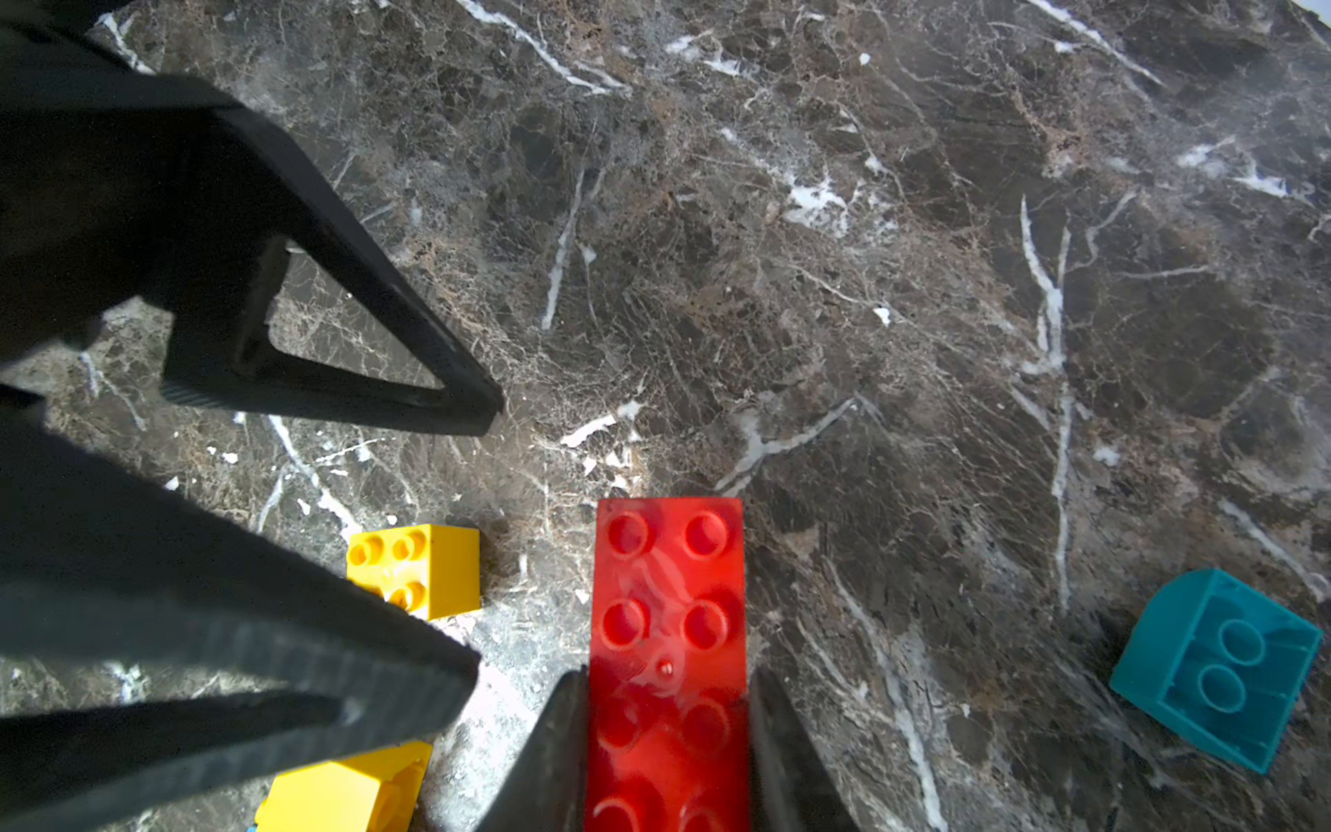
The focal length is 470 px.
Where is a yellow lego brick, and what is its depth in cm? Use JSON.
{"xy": [358, 792], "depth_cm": 15.8}
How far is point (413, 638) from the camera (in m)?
0.062
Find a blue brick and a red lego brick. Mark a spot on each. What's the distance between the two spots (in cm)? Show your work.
Blue brick: at (1185, 651), depth ≈ 15.4 cm
Red lego brick: at (667, 752), depth ≈ 8.5 cm
Difference across the image ≈ 17.3 cm
Depth difference = 15.4 − 8.5 = 6.9 cm
Total distance = √(difference across the image² + depth difference²) = √(17.3² + 6.9²) = 18.6 cm
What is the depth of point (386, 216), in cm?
25.0
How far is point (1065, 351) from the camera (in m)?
0.199
